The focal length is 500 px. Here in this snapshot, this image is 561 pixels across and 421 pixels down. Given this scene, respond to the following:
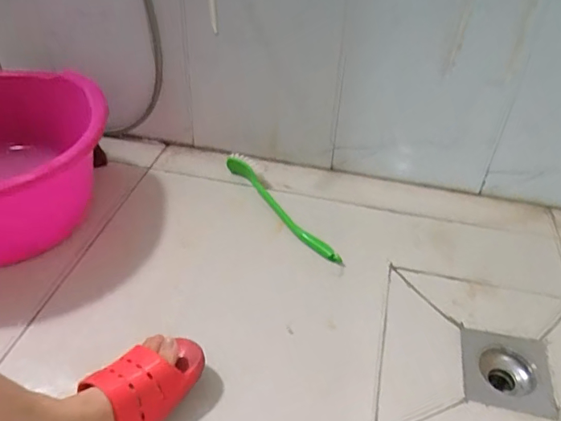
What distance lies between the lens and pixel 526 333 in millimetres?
766

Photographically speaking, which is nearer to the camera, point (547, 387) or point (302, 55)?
point (547, 387)

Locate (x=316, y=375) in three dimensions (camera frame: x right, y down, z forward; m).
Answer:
(0.048, 0.223, 0.676)

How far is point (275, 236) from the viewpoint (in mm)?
811

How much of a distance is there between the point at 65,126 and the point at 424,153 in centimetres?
70.7

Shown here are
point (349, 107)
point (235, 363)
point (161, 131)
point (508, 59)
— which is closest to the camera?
point (235, 363)

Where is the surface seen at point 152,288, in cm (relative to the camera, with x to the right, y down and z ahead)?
(-19.8, 12.0, 77.5)

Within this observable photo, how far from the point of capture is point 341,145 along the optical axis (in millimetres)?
1031

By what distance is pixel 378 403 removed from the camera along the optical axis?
2.150 feet

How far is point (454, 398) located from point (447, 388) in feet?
0.05

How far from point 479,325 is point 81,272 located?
0.64 metres

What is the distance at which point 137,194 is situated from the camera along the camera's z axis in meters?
1.00

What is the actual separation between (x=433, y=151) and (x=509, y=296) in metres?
0.32

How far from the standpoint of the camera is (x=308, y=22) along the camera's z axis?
1049 millimetres

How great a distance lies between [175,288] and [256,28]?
48.5 cm

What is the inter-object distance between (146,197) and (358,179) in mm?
428

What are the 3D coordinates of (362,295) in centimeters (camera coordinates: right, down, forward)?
(13.2, 13.7, 80.8)

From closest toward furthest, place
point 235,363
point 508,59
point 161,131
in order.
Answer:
point 235,363 → point 508,59 → point 161,131

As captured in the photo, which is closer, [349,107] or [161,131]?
[349,107]

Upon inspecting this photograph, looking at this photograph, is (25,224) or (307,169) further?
(307,169)

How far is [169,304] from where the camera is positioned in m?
0.74

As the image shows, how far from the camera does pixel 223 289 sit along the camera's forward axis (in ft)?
2.46

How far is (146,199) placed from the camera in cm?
97.6
